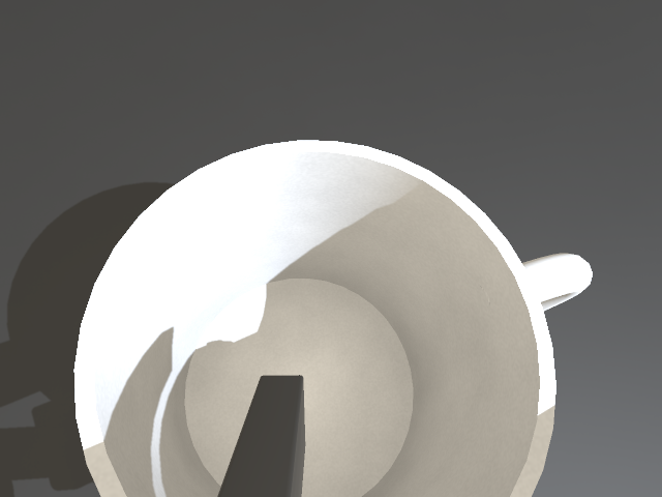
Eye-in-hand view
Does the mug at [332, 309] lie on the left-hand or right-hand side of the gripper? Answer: Left.
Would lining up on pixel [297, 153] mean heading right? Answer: No.
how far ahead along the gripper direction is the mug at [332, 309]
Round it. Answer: 9 cm.
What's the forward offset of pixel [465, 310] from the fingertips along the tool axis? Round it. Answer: 4 cm.
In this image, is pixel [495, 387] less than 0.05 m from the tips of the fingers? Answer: Yes.
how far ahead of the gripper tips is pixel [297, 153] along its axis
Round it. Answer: 3 cm.
